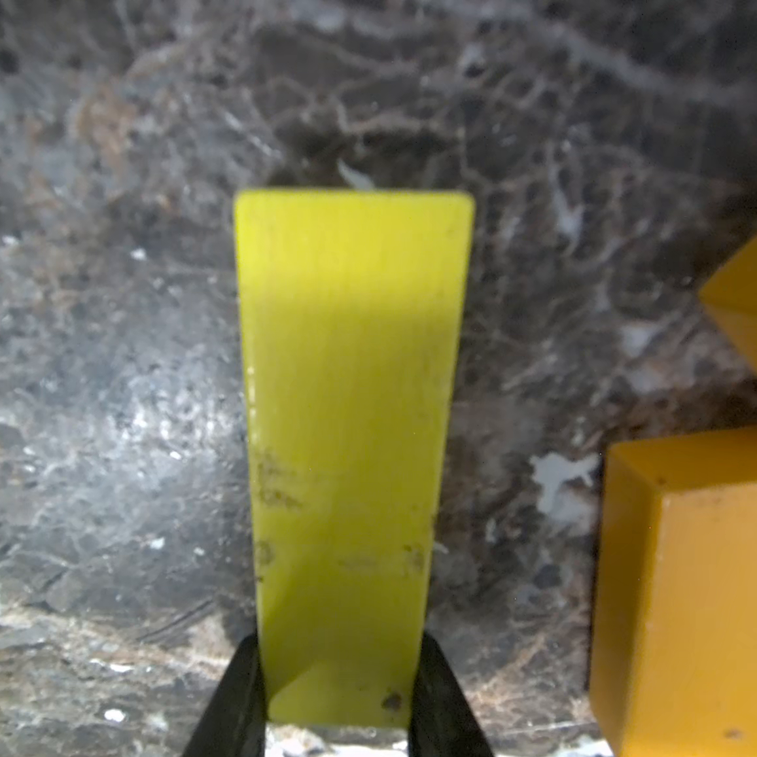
- from the fingertips, is the yellow-green block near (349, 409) under 3 centimeters away
= No
